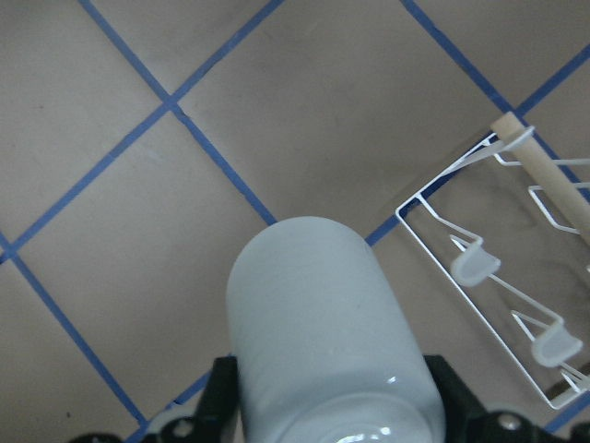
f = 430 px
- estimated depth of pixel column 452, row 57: 0.406 m
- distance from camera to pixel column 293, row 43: 0.426 m
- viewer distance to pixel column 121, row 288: 0.447 m
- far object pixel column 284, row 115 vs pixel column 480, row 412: pixel column 284, row 115
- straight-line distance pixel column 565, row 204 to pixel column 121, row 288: 0.401 m
